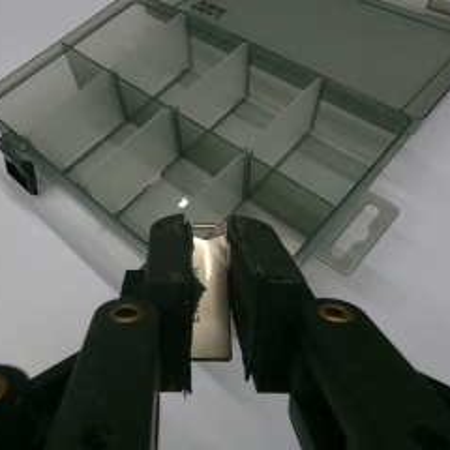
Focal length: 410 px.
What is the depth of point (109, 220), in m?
0.183
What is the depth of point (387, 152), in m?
0.184
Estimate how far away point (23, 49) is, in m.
0.319
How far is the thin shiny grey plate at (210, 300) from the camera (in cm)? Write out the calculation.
True span ≈ 2.7 cm
Opposite edges: (211, 239), (211, 360)
Apparent span = 360 - 239 = 121 px
Depth = focal length × true span / apparent span = 410 × 2.7 / 121 = 9.1 cm
